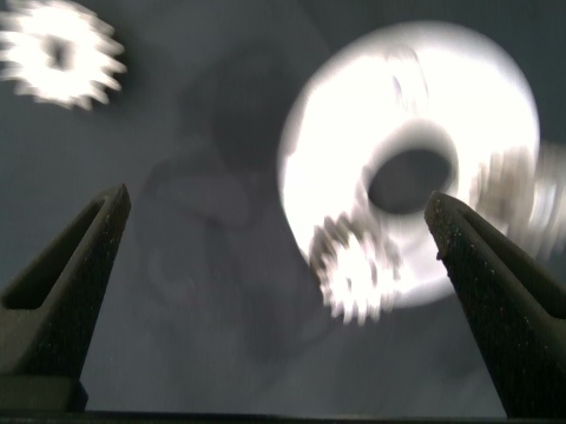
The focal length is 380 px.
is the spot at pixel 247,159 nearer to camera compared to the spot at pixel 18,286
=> No.
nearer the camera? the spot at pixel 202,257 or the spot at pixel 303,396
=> The spot at pixel 202,257.
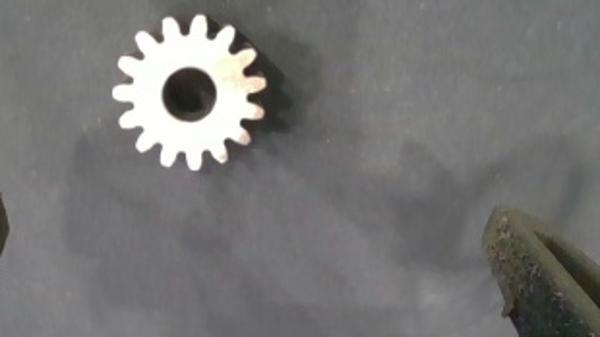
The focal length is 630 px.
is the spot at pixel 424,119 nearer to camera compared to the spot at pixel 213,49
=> No.
